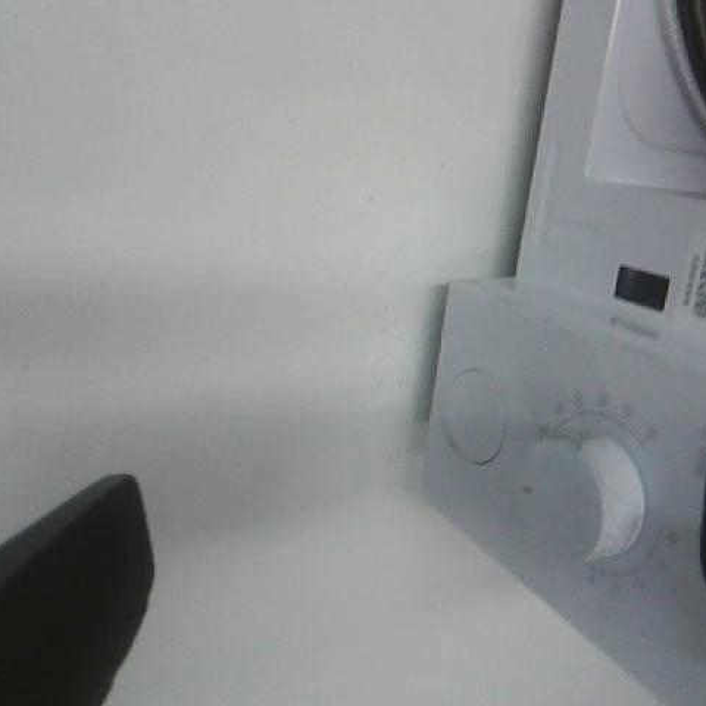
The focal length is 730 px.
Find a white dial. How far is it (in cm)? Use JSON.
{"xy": [602, 499], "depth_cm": 20.8}
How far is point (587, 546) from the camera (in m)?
0.21
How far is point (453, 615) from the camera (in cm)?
37.5
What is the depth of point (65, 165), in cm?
21.5
